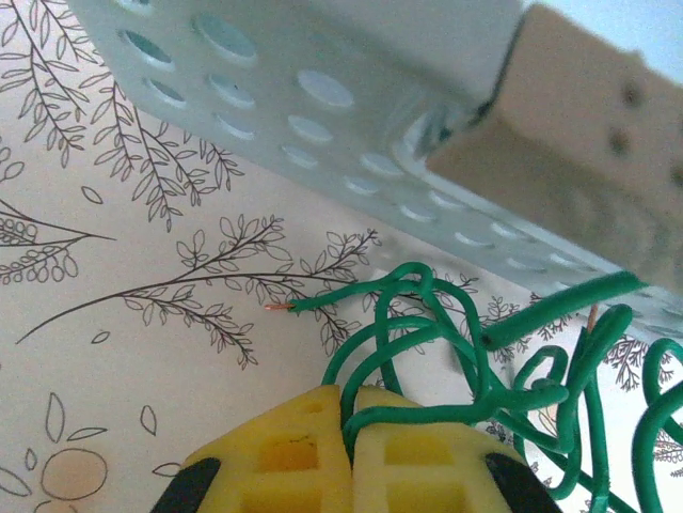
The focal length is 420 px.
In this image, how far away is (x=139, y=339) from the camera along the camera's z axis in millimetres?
97

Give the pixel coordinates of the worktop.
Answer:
[128, 353]

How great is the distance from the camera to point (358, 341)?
10.7 centimetres

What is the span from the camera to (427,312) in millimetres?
116

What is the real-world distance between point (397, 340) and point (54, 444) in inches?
3.11

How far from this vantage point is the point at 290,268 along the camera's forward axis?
0.108m

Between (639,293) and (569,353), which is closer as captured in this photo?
(639,293)

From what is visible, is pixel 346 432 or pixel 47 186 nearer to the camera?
pixel 346 432

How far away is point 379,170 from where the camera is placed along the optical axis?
0.079m

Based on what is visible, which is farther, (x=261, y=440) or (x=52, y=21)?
(x=52, y=21)

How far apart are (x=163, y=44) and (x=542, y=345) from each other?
0.120 meters

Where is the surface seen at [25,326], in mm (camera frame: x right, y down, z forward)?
(-72, 15, 92)

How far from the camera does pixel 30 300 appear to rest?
9.3 cm

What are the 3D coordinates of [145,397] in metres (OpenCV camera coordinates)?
(-0.046, 0.032, 0.096)

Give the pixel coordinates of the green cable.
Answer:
(432, 342)

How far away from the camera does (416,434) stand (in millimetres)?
71

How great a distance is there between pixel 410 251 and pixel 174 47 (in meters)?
0.075

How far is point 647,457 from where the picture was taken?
0.258 ft

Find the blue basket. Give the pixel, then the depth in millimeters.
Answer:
[320,118], 68 millimeters
